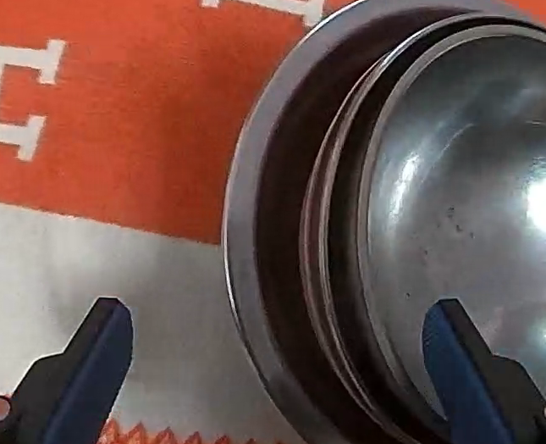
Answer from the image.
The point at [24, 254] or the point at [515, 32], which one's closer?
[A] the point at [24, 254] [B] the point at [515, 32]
B
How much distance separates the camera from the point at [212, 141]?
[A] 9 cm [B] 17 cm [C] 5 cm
B
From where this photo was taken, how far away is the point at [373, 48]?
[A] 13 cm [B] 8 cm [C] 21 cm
A
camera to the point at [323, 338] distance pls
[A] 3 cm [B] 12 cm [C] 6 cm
B
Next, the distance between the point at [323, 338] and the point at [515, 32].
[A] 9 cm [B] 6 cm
A
